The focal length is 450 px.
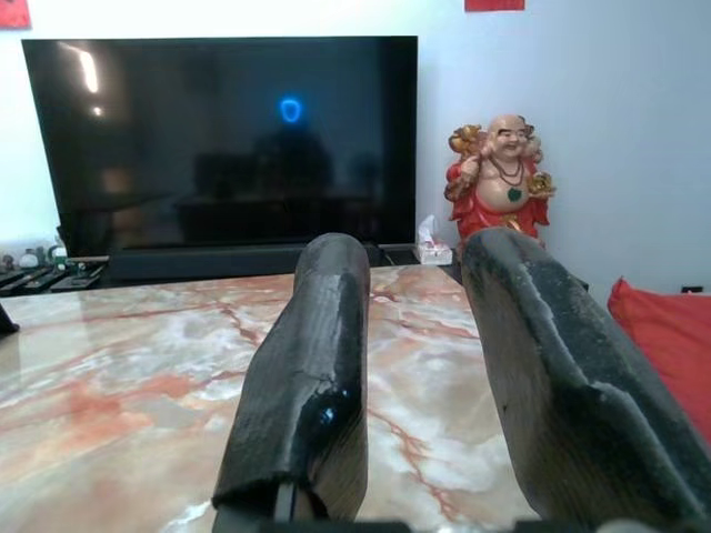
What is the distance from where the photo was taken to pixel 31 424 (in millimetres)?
425

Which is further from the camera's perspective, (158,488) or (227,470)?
(158,488)

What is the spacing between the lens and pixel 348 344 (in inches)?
2.50

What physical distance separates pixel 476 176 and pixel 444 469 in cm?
114.4

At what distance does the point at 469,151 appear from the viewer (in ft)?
4.617

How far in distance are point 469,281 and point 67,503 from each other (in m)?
0.373

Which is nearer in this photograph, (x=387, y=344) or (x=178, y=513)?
(x=178, y=513)

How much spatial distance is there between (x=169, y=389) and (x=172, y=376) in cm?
2.7

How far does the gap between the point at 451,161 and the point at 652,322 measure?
0.904 metres

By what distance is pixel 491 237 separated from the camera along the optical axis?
0.091 m

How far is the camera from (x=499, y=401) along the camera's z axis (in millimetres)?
90

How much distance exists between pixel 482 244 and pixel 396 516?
28.1 centimetres

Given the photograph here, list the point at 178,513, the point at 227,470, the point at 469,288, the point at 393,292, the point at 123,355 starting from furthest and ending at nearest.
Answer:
the point at 393,292, the point at 123,355, the point at 178,513, the point at 469,288, the point at 227,470

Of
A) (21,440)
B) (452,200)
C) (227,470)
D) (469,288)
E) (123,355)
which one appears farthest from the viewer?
(452,200)

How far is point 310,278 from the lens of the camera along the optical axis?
7.7 cm

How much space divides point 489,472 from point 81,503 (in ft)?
1.002

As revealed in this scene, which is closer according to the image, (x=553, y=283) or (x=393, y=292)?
(x=553, y=283)

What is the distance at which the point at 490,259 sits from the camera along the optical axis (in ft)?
0.275

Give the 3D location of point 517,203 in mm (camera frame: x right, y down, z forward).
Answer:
(508, -189, 1382)

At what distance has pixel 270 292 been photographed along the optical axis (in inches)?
30.07

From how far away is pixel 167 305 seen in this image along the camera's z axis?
724mm

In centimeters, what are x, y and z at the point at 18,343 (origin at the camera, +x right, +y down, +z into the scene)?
(-45.2, 10.6, 60.2)

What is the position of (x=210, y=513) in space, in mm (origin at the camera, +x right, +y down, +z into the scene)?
(-100, 175, 314)
